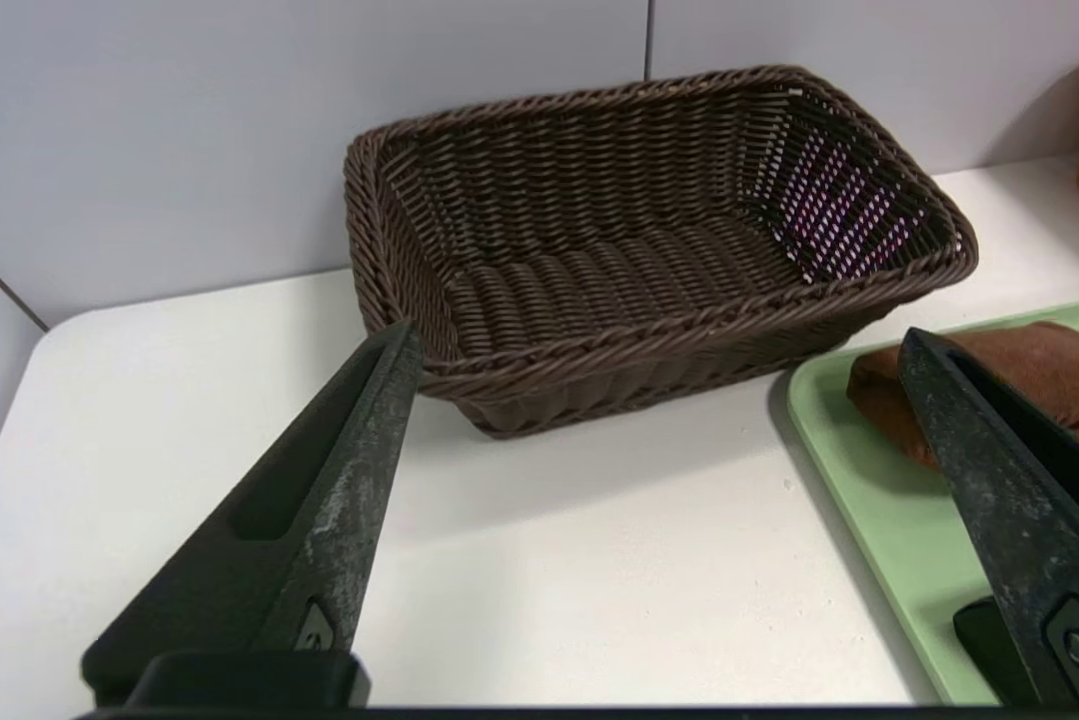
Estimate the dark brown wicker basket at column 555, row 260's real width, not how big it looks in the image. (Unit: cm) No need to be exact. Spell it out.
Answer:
Nineteen centimetres.
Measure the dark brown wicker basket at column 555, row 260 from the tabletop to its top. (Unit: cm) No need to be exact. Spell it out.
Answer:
Eleven centimetres.
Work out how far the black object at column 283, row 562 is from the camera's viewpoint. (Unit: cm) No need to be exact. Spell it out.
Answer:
Seven centimetres.
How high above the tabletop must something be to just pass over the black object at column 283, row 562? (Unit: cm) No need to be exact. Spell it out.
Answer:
Twenty-four centimetres.
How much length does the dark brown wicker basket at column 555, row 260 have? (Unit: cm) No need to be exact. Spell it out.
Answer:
Twenty-nine centimetres.
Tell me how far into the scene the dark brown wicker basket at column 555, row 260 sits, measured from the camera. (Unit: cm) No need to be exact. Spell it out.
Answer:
Forty-three centimetres.
